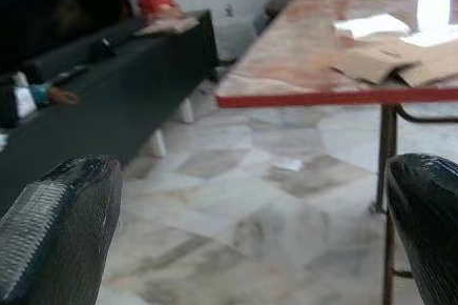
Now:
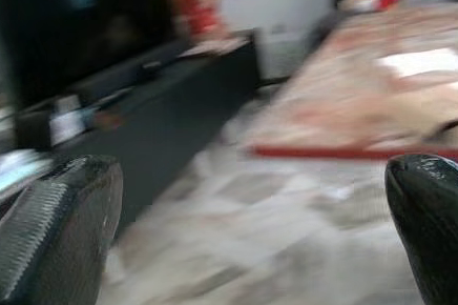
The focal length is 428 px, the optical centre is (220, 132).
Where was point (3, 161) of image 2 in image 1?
out of view
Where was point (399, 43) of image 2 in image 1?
[346, 13]
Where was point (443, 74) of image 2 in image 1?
[388, 33]
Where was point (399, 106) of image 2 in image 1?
[352, 59]
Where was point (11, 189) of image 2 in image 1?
out of view
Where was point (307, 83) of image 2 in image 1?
[267, 46]
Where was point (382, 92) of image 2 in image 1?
[336, 50]
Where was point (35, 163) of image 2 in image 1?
out of view
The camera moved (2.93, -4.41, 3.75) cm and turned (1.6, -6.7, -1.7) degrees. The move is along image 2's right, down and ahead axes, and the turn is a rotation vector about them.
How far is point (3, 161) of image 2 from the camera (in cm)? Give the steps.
In image 1: out of view, so can't triangulate
Depth ≈ 90.8 cm
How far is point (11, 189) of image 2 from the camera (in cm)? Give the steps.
In image 1: out of view, so can't triangulate
Depth ≈ 86.9 cm
